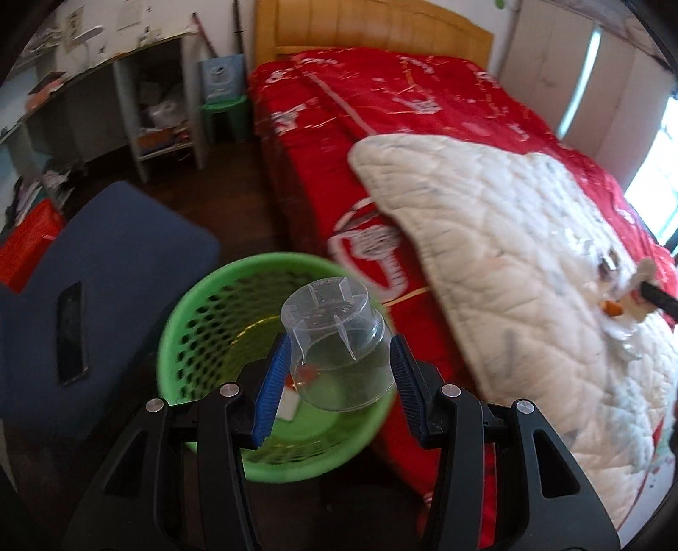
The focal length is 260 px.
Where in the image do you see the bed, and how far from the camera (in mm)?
(381, 106), 545 mm

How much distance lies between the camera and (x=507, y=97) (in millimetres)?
1150

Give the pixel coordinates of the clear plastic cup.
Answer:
(337, 354)

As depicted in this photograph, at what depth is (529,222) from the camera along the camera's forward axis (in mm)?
322

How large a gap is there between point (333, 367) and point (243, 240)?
0.916 m

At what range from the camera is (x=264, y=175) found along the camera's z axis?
3.863 ft

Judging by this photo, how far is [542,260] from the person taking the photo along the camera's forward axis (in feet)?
0.849

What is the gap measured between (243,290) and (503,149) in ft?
2.311

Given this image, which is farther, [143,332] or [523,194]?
[523,194]

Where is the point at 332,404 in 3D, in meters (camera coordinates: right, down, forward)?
(-0.004, 0.067, 0.123)

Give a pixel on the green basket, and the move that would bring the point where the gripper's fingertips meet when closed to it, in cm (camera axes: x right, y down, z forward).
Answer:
(199, 322), offset (-18.6, 2.9, 17.3)

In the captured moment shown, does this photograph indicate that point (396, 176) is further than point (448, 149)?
No

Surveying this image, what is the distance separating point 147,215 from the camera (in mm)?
369

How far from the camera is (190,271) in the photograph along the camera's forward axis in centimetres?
32.0

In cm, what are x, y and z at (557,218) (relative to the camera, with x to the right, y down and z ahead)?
(42.5, -10.9, 37.4)

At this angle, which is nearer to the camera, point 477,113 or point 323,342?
point 323,342

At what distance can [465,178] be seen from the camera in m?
0.356

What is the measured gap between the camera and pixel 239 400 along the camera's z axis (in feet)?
0.230

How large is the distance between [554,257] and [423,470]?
12.64 inches

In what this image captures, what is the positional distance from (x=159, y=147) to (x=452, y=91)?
1564 millimetres
